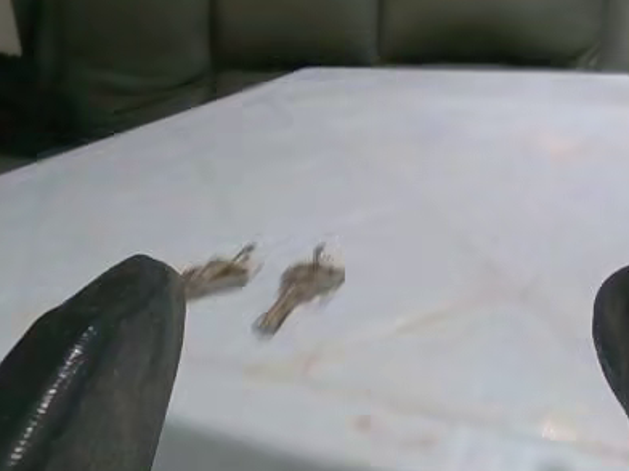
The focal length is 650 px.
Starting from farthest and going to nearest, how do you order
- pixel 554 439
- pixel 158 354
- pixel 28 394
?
pixel 554 439 > pixel 158 354 > pixel 28 394

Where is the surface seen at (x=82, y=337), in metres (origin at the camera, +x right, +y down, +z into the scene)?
(-0.025, 0.011, 0.071)

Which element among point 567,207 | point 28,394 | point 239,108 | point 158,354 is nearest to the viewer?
point 28,394

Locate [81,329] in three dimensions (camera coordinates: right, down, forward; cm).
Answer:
(-2.6, 1.0, 7.3)

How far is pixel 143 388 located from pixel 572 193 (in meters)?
0.364

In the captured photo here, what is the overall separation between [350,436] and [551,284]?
130mm

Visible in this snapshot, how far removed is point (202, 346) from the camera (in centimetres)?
25.3

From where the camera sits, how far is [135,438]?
3.11 inches

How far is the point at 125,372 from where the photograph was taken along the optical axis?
0.076 meters

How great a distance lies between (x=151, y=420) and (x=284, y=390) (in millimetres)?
140

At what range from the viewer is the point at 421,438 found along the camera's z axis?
196 mm

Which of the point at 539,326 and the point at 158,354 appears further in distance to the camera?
the point at 539,326

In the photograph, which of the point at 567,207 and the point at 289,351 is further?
the point at 567,207

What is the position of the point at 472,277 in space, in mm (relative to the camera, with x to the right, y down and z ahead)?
(71, 20, 292)

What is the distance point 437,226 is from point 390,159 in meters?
0.143

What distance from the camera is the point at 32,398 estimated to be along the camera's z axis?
0.207 ft

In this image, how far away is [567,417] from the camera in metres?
0.199

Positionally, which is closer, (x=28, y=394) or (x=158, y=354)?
(x=28, y=394)

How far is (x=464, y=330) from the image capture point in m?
0.250

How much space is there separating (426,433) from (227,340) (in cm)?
9.2

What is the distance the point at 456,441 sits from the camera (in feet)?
0.633

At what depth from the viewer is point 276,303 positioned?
281 mm

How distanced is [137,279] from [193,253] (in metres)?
0.250
